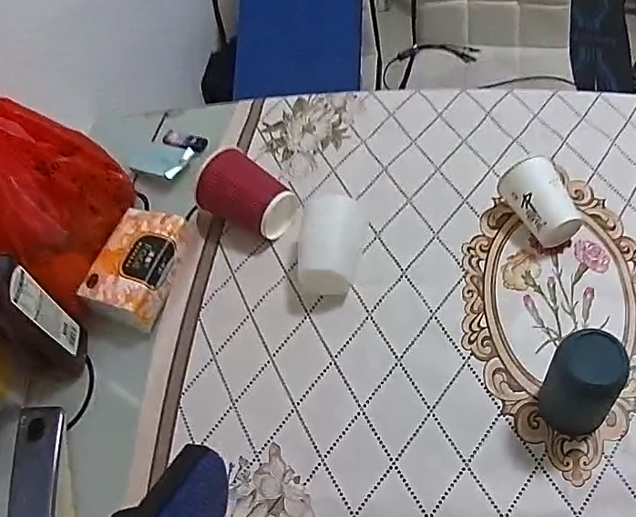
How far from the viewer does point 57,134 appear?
2.149ft

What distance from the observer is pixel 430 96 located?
2.611 ft

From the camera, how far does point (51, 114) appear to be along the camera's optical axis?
32.78 inches

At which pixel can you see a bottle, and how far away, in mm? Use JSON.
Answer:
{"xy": [23, 311], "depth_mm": 541}

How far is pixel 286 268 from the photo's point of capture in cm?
66.2

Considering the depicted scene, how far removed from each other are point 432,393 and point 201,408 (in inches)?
9.67

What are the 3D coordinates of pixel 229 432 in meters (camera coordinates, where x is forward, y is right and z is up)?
(0.558, -0.097, -0.177)

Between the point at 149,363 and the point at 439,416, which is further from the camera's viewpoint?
the point at 149,363

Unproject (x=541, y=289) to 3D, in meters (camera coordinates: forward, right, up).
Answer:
(0.571, 0.241, -0.033)

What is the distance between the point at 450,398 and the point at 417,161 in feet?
1.077

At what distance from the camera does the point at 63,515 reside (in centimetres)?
53.6

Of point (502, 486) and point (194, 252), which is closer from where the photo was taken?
point (502, 486)

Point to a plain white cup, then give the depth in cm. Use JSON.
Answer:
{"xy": [330, 245], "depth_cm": 59.5}

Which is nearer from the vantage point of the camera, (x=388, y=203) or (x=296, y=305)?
(x=296, y=305)

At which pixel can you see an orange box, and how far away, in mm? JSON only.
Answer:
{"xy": [138, 256], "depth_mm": 654}

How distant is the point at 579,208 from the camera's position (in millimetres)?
623

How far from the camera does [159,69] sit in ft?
3.793

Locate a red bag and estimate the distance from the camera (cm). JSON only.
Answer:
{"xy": [18, 188], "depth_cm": 61.5}

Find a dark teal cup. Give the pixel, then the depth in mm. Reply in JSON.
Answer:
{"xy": [583, 379], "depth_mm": 398}

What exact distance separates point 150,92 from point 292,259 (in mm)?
678

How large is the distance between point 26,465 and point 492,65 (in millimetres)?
1286

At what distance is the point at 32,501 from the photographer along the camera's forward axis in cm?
54.9

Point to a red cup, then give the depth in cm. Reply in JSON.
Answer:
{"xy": [243, 192], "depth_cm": 65.8}
